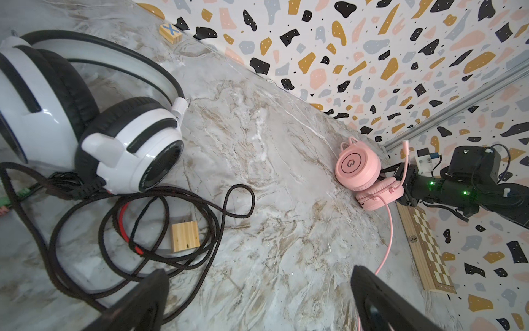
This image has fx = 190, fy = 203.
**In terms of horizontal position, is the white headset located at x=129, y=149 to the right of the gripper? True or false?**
False

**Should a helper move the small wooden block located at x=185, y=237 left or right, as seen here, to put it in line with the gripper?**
Right

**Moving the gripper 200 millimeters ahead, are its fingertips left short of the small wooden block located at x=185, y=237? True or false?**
False

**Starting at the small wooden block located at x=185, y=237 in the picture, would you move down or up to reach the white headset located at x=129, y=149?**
Up

